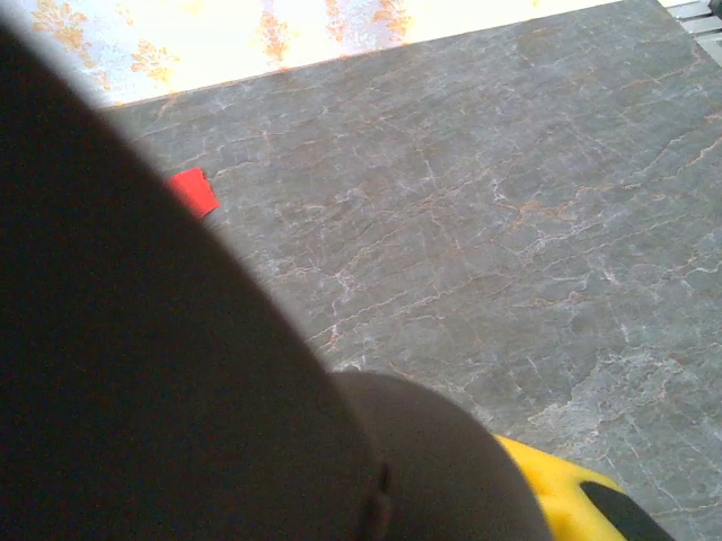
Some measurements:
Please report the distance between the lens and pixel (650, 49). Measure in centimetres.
Roughly 42.0 centimeters

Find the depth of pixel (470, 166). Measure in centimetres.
Roughly 37.7 centimeters

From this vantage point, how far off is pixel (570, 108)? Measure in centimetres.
Roughly 39.5 centimeters

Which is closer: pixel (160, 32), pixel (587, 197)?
Pixel (587, 197)

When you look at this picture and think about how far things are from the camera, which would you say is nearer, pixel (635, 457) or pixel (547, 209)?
Pixel (635, 457)

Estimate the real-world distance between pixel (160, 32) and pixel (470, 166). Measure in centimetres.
Roughly 36.8 centimeters

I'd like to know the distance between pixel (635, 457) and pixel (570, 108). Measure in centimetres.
Roughly 29.5 centimeters

